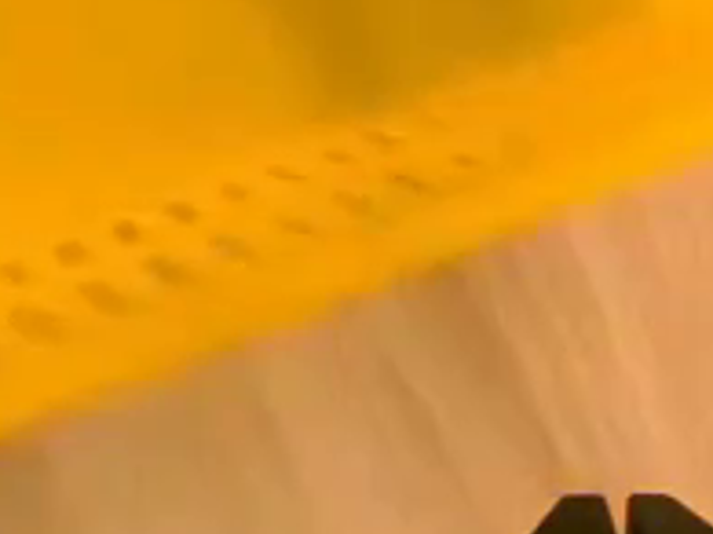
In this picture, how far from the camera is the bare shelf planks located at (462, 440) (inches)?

7 in, roughly.

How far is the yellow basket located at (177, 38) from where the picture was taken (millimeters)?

About 174 mm from the camera.

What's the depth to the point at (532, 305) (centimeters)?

The camera is 19 cm from the point at (532, 305).

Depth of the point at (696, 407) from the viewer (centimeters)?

20 cm or so.

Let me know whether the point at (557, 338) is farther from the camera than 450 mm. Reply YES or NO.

NO.

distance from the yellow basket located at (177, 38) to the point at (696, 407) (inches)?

4 in or so.

